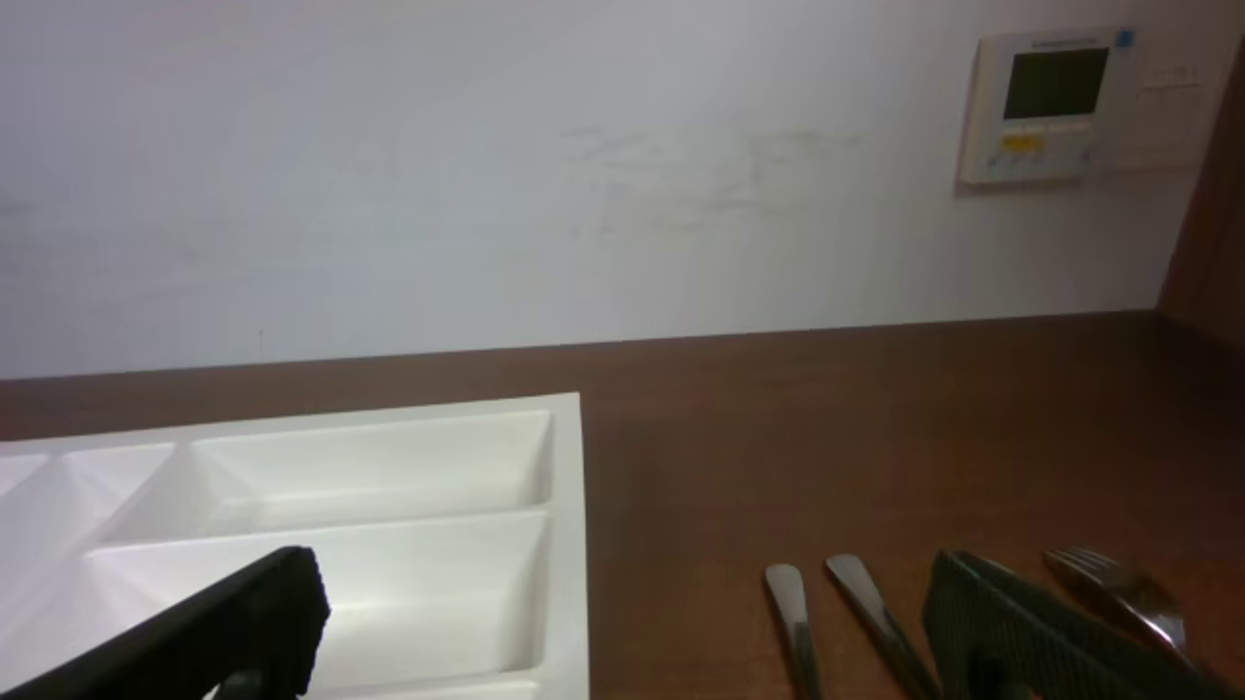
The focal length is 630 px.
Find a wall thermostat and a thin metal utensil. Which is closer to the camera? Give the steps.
Wall thermostat: pixel (1053, 70), depth ≈ 54.3 cm
Thin metal utensil: pixel (784, 580), depth ≈ 34.2 cm
Depths: 34.2 < 54.3
Closer to the camera: thin metal utensil
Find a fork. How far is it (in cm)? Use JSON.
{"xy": [1117, 592], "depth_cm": 30.8}
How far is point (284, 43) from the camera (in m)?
0.526
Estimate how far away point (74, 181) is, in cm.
56.6
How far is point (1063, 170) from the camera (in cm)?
58.0
